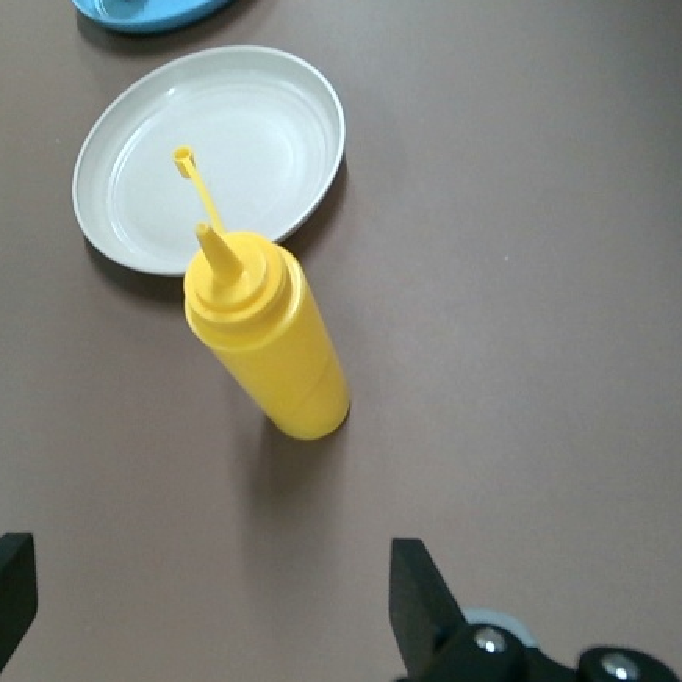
the white plate near (260,118) forward separation from the fingertips along the approach axis ... 30.4 centimeters
lateral move to align with the white plate near (260,118) ... right: 1.5 centimeters
